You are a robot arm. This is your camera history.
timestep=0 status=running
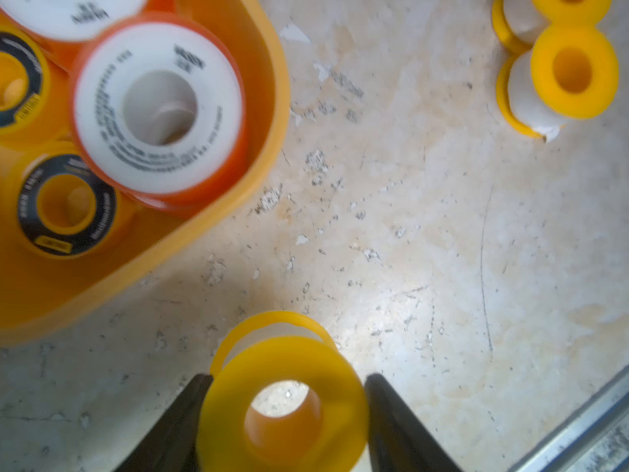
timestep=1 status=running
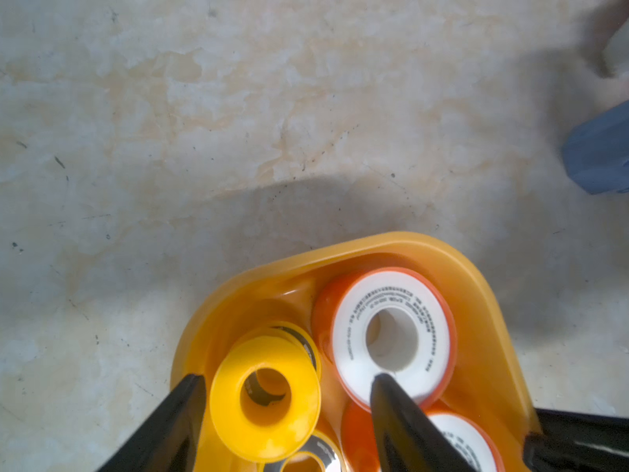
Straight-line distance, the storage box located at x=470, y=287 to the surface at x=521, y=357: 4.7 in.
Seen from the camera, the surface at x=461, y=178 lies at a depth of 9.0 in.
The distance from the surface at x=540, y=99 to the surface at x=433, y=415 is 10.7 in.
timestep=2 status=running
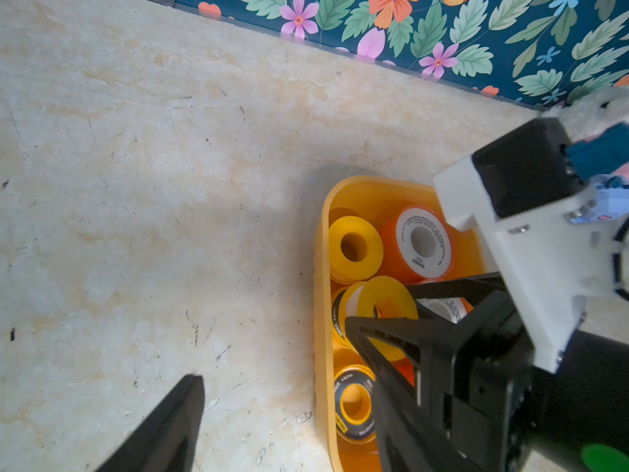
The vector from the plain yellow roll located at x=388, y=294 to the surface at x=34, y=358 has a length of 10.9 in.
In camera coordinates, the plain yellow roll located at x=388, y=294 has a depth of 8.1 in.
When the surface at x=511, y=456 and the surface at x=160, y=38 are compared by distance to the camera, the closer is the surface at x=511, y=456.
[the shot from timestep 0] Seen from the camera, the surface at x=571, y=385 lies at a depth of 7.5 in.
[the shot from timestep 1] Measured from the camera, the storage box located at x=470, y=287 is 5.7 in away.
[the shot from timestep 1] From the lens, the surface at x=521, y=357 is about 8.4 in away.
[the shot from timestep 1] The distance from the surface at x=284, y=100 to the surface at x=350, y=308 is 6.4 in.
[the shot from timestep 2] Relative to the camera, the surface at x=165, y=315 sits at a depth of 8.8 in.
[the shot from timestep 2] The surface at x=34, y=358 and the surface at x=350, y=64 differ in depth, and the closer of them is the surface at x=34, y=358.
